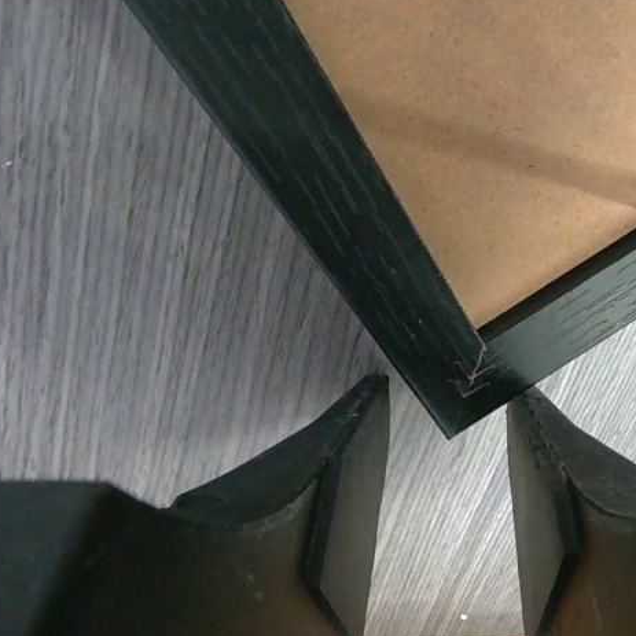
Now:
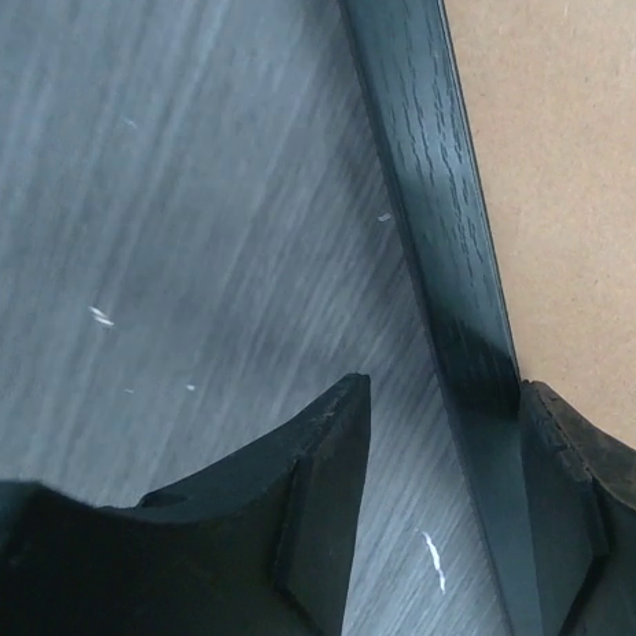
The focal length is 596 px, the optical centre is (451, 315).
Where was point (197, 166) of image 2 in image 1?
out of view
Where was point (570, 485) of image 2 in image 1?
on the gripper
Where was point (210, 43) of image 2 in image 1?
out of view
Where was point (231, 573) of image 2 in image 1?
on the gripper
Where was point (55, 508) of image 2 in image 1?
on the gripper
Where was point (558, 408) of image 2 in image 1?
on the gripper
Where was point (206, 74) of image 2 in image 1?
out of view
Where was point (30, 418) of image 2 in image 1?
out of view
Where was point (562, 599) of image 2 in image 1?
on the gripper
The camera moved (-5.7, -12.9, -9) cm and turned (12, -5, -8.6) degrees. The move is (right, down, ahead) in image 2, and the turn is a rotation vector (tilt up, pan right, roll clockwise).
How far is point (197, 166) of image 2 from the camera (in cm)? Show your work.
Same point in image 1: out of view, so can't triangulate
Depth by eye ≈ 14.1 cm
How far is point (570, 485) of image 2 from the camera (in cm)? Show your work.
Same point in image 1: it moves with the camera, so can't triangulate
Depth by eye ≈ 8.0 cm
